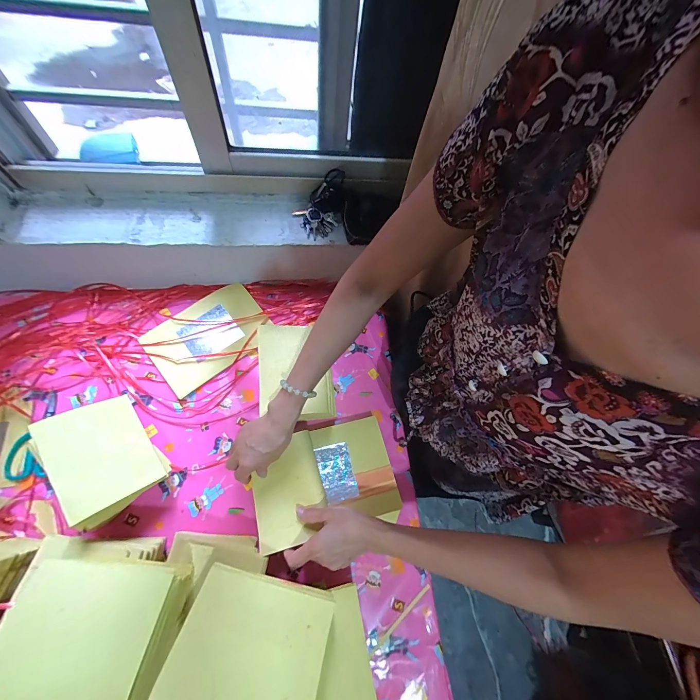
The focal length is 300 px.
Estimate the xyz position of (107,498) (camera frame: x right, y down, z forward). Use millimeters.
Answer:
(-345, 212, 432)

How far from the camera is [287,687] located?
12.71 inches

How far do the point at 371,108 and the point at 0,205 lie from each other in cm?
70.1

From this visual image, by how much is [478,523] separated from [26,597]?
129.3 centimetres

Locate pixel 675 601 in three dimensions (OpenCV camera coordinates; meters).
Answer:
(0.233, 0.180, 0.217)

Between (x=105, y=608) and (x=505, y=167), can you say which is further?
(x=105, y=608)

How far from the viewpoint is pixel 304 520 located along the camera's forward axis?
1.522ft

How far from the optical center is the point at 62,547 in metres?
0.420

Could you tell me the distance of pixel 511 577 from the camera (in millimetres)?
313

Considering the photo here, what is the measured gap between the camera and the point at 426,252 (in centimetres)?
33.7

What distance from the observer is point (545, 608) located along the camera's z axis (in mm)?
285

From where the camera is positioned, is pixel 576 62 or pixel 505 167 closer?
pixel 576 62

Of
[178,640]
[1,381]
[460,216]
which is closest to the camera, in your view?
[460,216]

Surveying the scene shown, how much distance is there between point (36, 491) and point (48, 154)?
696 mm

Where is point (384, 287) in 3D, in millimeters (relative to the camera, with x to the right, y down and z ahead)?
(43, -77, 375)

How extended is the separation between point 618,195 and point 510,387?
6.33 inches

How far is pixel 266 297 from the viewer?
68.4cm

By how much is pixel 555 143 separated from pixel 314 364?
322mm

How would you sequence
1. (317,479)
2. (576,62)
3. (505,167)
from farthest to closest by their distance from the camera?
1. (317,479)
2. (505,167)
3. (576,62)

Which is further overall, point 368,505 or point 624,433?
point 368,505

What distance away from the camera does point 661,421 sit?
0.178m

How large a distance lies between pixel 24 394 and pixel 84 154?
0.523 meters

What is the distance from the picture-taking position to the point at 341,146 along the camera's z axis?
1.841ft
